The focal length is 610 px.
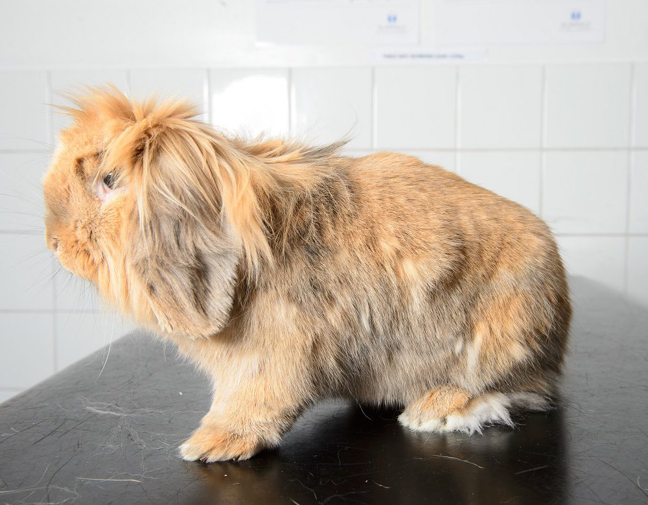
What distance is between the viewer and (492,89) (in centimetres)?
210

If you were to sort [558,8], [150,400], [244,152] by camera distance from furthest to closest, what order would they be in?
[558,8] → [150,400] → [244,152]

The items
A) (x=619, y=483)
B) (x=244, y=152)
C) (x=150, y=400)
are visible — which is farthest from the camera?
(x=150, y=400)

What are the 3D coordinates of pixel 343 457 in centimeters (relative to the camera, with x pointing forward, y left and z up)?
(75, -2, -25)

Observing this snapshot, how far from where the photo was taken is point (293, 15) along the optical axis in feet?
6.88

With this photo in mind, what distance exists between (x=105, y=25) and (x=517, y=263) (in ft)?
6.07

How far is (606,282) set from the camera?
7.23 feet

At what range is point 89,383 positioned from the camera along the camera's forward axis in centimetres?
109

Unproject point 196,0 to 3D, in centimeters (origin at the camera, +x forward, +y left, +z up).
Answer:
(212, 45, 88)

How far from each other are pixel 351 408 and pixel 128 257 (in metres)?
0.43

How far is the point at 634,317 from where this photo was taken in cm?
162

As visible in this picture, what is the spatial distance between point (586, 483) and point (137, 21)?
6.68 feet

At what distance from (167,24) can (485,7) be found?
1.10 m

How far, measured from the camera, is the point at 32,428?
849 millimetres

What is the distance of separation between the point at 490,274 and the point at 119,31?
181cm

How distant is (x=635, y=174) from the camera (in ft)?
6.95

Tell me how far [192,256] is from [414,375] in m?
0.35

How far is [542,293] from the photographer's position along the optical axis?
850 millimetres

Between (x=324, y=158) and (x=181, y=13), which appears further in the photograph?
(x=181, y=13)

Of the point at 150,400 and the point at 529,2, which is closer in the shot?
the point at 150,400

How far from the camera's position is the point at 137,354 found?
1.33 m

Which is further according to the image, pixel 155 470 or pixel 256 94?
pixel 256 94

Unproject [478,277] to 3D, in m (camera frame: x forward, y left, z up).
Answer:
(0.81, -0.21, -0.03)
